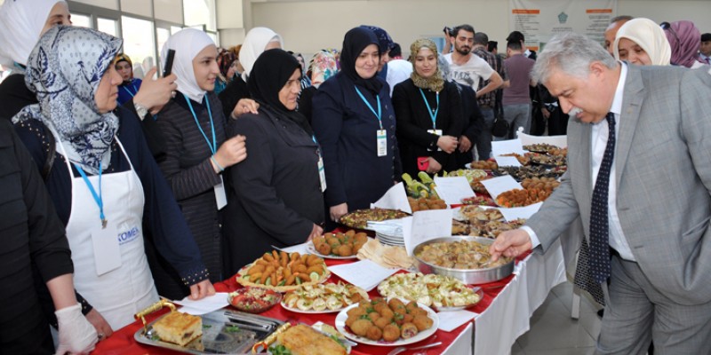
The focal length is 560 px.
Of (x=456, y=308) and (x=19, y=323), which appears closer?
(x=19, y=323)

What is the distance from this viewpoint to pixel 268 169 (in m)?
2.14

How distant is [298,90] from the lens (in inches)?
89.8

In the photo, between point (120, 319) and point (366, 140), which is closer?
point (120, 319)

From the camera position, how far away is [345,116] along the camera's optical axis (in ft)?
9.38

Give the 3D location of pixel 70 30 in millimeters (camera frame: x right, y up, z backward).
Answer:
(-766, 396, -1494)

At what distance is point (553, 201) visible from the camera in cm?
198

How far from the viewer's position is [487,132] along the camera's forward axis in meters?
5.41

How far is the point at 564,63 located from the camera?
1552mm

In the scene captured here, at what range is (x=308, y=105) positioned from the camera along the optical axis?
10.6ft

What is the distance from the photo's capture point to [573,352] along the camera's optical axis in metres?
2.85

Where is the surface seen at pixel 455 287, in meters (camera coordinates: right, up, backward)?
(0.30, -0.32, -1.64)

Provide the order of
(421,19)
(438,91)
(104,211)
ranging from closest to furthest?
(104,211)
(438,91)
(421,19)

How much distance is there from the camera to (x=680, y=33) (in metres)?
3.37

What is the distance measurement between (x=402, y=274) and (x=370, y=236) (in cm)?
52

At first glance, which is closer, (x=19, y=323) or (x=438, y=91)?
(x=19, y=323)

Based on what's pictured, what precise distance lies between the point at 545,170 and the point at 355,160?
4.32ft

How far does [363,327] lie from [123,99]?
2380 millimetres

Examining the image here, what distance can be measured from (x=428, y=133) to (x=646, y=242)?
2146 millimetres

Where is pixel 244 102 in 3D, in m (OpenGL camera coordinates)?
(-0.45, 0.30, -2.24)

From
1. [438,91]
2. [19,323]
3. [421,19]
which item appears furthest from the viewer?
[421,19]

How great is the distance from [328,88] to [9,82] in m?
1.44

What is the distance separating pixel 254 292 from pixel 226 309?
9 cm
